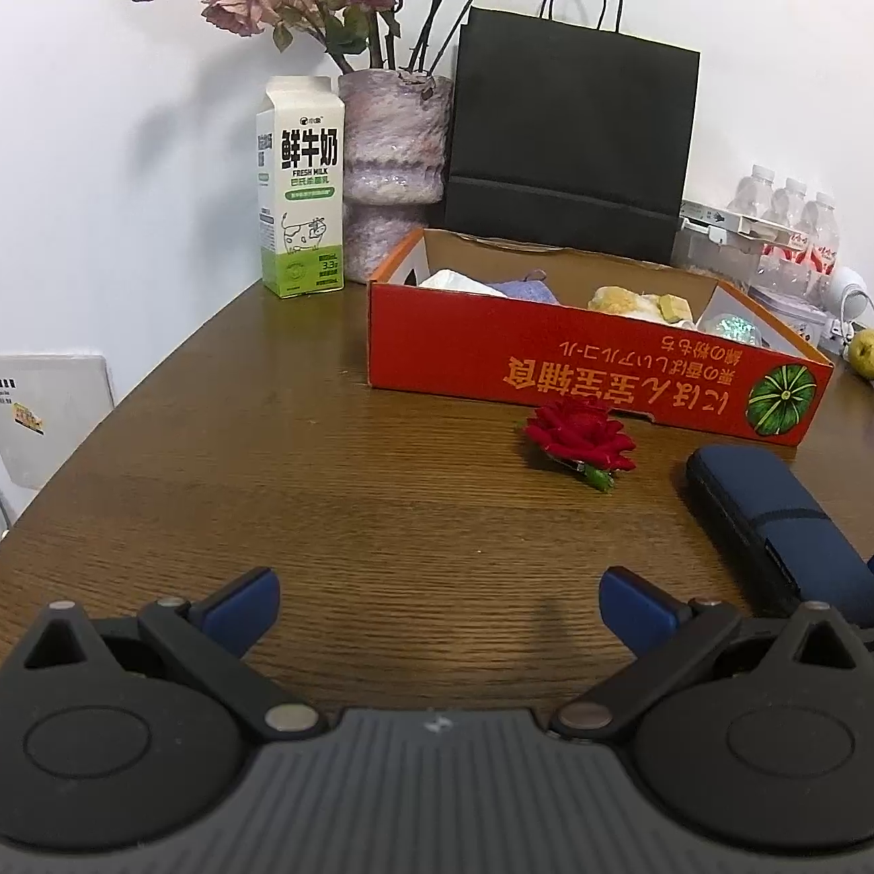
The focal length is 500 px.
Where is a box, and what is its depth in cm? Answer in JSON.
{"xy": [433, 341], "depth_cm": 29.3}
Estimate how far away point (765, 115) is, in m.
0.453
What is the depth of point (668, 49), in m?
0.349
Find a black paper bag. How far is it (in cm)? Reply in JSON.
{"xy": [571, 122], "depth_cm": 41.6}
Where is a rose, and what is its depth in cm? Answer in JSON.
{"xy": [571, 429], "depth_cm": 24.1}
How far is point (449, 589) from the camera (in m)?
0.189
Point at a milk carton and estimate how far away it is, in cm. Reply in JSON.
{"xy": [299, 120], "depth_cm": 37.7}
